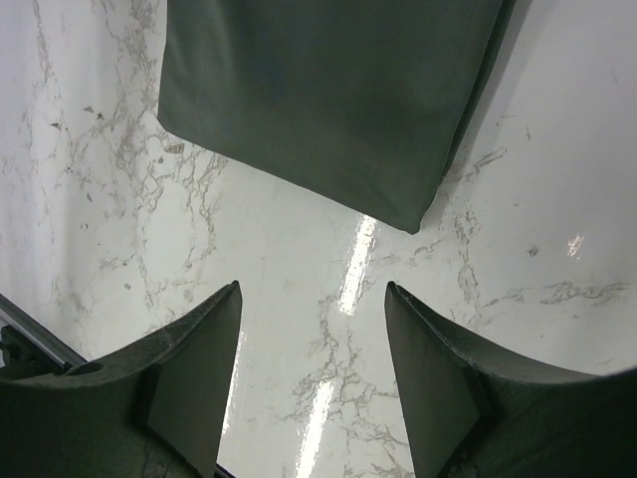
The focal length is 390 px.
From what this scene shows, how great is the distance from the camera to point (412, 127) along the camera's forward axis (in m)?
0.22

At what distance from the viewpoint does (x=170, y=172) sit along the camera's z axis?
1.134 feet

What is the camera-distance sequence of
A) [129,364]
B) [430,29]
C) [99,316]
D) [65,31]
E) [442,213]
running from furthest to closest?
[99,316] → [65,31] → [442,213] → [430,29] → [129,364]

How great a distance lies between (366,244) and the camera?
0.26m

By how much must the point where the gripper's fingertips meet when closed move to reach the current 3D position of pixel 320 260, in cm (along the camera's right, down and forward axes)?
(0.5, -0.6, 13.6)

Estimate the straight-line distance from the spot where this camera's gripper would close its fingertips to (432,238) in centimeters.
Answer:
12.0

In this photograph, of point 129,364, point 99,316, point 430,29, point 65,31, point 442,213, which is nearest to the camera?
point 129,364

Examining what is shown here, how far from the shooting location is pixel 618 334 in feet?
0.66

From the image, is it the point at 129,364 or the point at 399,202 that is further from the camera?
the point at 399,202

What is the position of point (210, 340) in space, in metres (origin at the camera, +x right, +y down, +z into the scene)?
(-0.029, 0.028, 0.107)

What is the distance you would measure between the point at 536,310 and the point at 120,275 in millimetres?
388

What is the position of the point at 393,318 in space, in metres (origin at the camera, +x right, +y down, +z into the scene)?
(0.027, 0.028, 0.138)

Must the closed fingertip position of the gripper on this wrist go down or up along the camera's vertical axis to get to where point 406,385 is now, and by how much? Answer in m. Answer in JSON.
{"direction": "down", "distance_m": 0.023}

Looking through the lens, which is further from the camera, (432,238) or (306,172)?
(306,172)

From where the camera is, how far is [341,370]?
0.29 meters

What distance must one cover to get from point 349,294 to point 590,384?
0.24 metres

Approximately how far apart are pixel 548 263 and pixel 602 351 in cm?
5.4

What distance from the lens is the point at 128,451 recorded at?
6.4cm

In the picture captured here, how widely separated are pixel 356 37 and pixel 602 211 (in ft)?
0.54

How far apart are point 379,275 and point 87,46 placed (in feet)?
1.16

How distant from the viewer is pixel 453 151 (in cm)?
22.5

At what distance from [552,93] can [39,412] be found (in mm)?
235

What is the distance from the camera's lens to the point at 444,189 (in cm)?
23.2

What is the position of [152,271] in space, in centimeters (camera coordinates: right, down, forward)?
(-16.3, 3.1, 38.6)

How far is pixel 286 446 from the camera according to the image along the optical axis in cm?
34.1

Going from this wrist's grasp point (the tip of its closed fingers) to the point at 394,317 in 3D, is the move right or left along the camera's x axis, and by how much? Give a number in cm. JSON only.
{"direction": "right", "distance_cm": 2.9}

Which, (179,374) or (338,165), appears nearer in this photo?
(179,374)
